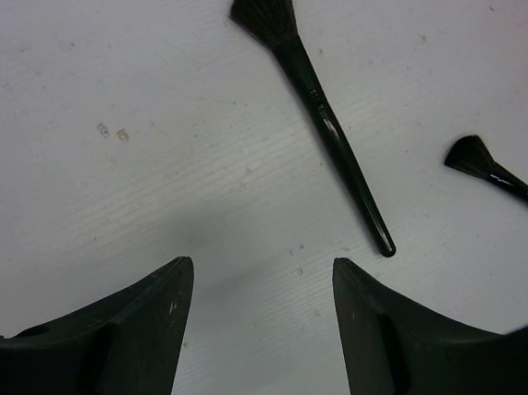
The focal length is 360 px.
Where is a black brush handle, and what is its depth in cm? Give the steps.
Pixel: (289, 53)
Endpoints: (285, 42), (392, 255)
Size in the image = sqrt((392 - 285)**2 + (255 - 42)**2) = 238 px
Real size ~ 14.9 cm
Depth = focal length * real size / size in the image = 360 * 14.9 / 238 = 22.5 cm
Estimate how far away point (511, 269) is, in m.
0.26
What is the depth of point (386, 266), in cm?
24.5
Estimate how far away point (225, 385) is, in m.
0.23
